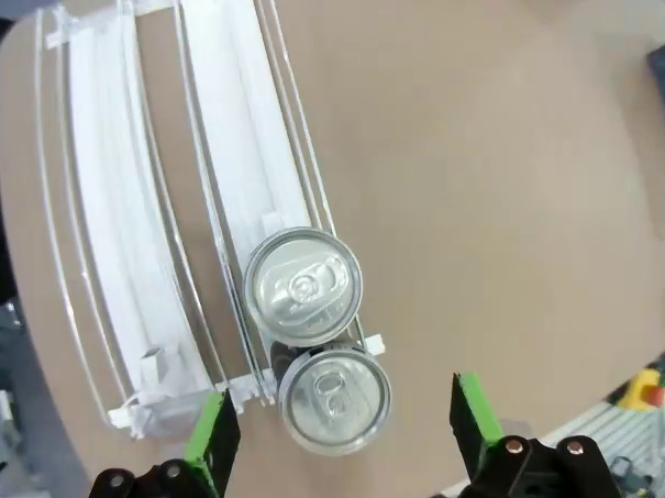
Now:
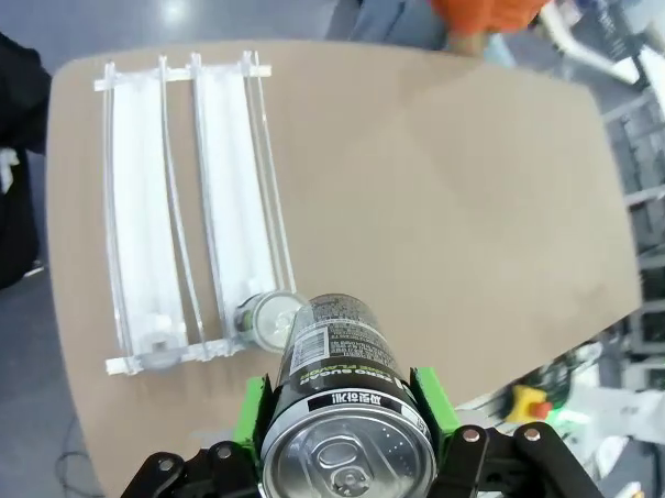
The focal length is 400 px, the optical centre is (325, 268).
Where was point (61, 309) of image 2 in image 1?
[41, 350]
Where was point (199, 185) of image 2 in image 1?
[199, 150]
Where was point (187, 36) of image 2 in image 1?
out of view
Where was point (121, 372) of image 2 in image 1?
[129, 425]
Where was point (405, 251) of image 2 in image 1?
[512, 214]
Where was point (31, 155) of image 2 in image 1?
hidden
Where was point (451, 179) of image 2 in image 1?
[562, 107]
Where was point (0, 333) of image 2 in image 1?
hidden
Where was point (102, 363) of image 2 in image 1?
[106, 415]
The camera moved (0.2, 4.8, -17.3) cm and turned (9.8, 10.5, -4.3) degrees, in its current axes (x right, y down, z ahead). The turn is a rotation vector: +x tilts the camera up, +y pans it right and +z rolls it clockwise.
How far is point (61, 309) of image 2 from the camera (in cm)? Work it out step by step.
In image 1: (41, 350)
Lens distortion: too large to triangulate
Depth by eye ≈ 39.6 cm
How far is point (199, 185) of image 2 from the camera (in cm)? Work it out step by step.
In image 1: (199, 150)
Lens distortion: too large to triangulate
Depth by eye ≈ 47.1 cm
